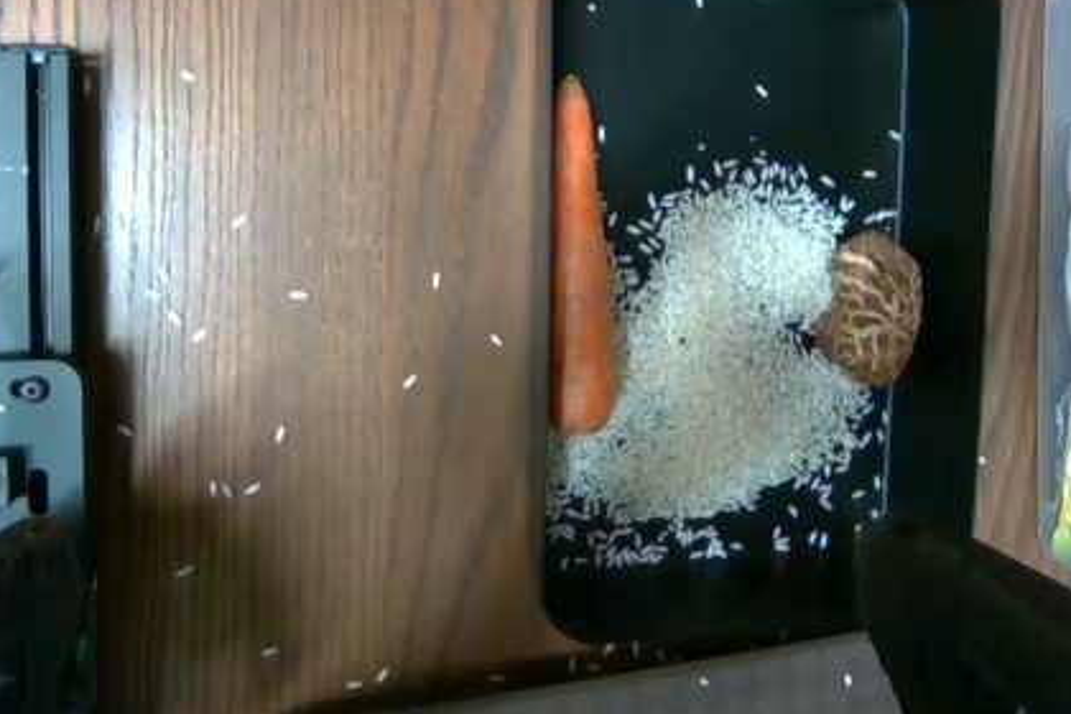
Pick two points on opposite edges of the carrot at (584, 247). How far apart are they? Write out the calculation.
Physical span ≈ 12.5 cm
Edges: (583, 432), (586, 100)
Span in the image = √((586 − 583)² + (432 − 100)²) = 332 px
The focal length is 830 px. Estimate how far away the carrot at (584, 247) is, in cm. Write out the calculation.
Depth = focal length × physical span / span in the image = 830 × 12.5 / 332 = 31.2 cm
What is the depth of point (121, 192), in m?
0.297
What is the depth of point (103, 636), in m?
0.309
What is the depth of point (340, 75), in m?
0.310
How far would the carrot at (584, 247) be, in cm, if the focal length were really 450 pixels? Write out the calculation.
Depth = focal length × physical span / span in the image = 450 × 12.5 / 332 = 16.9 cm
